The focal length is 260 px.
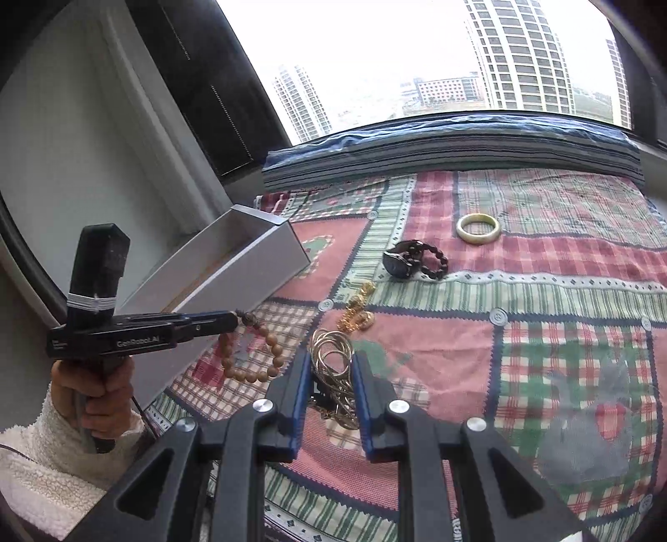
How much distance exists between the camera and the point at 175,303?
0.601 meters

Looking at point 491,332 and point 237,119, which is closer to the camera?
point 491,332

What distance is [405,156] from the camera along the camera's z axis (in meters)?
0.579

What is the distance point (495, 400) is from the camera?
0.640 ft

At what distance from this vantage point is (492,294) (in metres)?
0.281

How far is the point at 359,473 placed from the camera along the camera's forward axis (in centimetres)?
20.0

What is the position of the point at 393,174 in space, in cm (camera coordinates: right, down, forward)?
(17.0, -29.9, 61.6)

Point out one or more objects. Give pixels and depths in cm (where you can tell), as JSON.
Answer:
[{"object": "white box", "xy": [232, 271], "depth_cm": 39.8}, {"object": "bracelet", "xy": [254, 353]}]

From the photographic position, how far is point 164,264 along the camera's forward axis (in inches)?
22.70

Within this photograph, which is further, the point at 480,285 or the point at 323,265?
the point at 323,265

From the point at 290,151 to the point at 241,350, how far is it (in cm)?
69.7

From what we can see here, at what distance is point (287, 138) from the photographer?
849mm

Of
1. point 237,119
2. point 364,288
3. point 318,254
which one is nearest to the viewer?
point 364,288

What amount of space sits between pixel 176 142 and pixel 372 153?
29.84 inches

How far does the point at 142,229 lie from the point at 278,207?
0.760 meters

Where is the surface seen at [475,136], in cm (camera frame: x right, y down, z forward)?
(34.8, -36.0, 45.7)

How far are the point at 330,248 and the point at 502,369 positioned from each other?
37.1cm

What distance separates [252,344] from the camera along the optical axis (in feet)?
1.273
